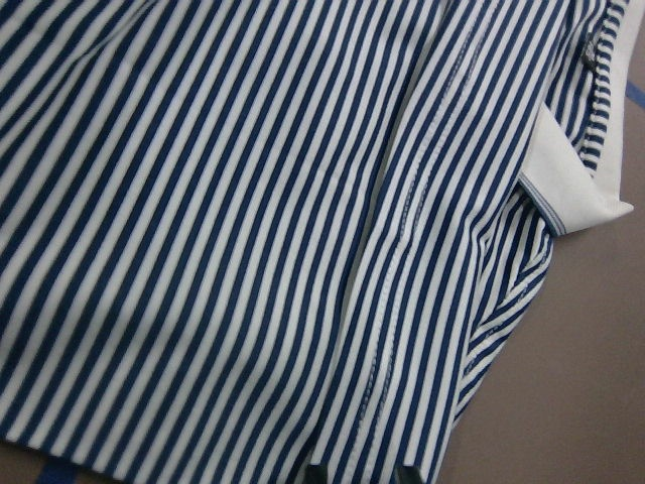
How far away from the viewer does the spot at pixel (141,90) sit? 15.1 centimetres.
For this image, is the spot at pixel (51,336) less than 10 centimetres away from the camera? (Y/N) N.
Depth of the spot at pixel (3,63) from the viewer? 14.1 centimetres.
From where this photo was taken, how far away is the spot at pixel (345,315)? 17.0 centimetres.
